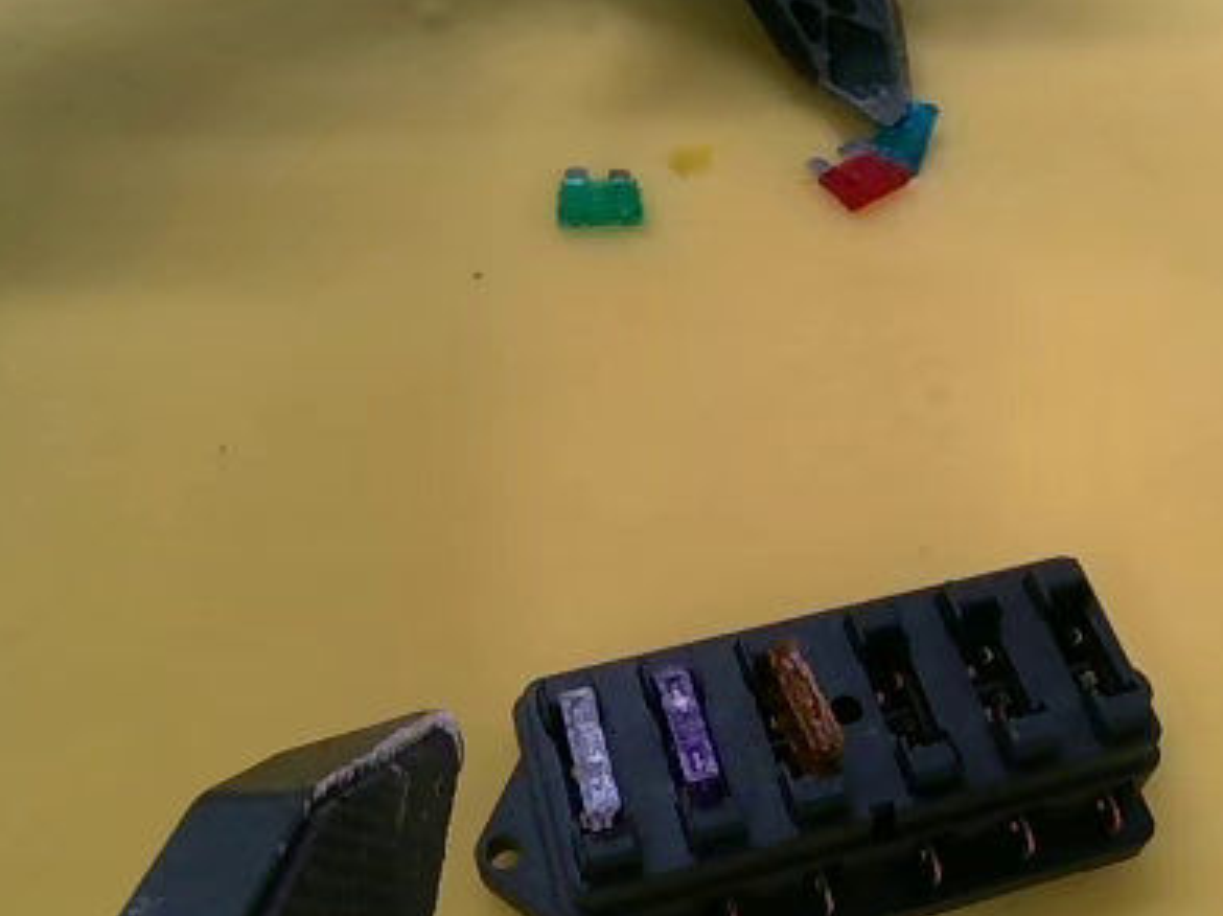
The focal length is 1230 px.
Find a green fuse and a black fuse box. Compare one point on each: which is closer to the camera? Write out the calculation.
Green fuse: pixel (597, 199), depth ≈ 26.3 cm
Black fuse box: pixel (832, 776), depth ≈ 16.7 cm
Depths: 16.7 < 26.3
Closer: black fuse box
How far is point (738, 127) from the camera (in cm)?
28.5
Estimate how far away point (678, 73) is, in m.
0.293
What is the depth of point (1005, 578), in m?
0.193
